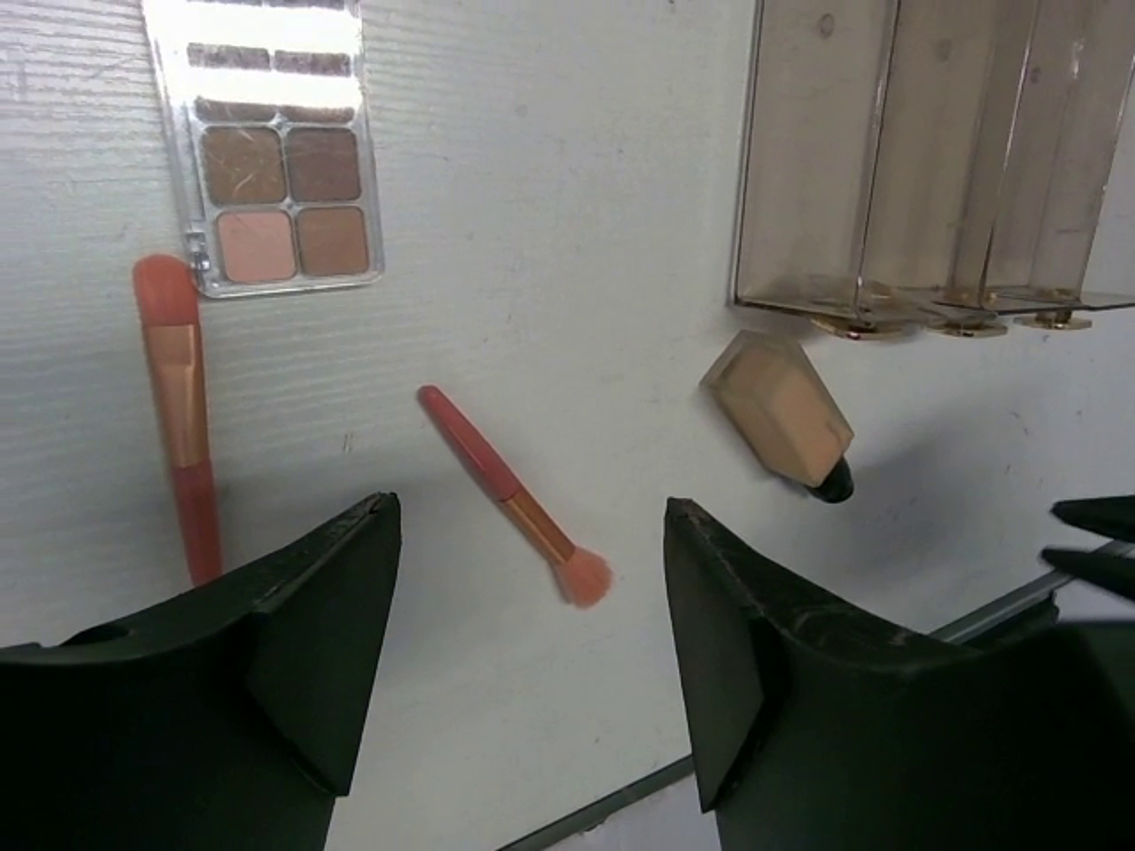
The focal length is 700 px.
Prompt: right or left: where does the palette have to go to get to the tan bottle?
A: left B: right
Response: B

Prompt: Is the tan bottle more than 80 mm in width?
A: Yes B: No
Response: B

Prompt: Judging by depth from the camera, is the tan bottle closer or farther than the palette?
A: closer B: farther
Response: B

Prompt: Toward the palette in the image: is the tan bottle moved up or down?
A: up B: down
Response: A

